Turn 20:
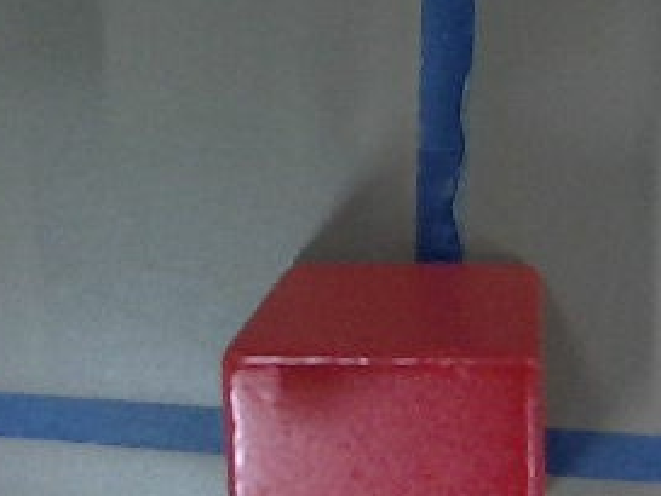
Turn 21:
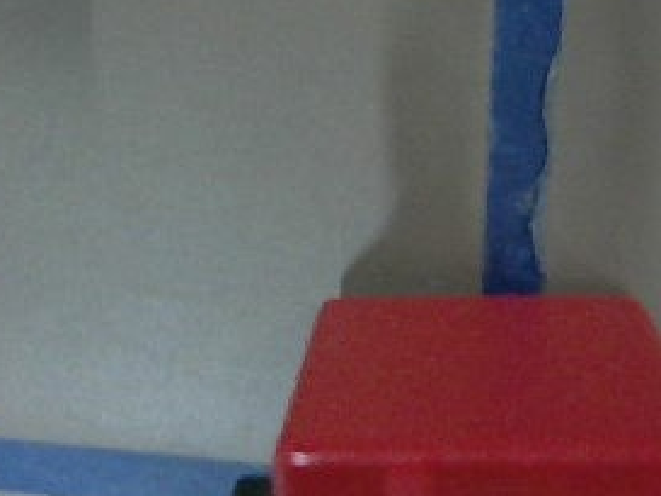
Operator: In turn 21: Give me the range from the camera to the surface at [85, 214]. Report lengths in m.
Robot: 0.183
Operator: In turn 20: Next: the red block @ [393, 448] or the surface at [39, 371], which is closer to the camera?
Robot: red block @ [393, 448]
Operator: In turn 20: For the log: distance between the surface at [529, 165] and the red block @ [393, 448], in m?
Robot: 0.062
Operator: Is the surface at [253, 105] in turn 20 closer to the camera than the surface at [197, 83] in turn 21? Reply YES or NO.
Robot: NO
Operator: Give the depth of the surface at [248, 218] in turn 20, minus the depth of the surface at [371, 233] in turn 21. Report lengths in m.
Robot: 0.047
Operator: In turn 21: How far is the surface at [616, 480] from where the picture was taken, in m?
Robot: 0.128
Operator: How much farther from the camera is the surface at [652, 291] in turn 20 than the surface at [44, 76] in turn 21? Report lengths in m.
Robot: 0.033
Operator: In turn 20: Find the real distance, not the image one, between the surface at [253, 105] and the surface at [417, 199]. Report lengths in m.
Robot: 0.037
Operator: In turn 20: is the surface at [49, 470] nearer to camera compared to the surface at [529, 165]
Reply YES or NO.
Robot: NO
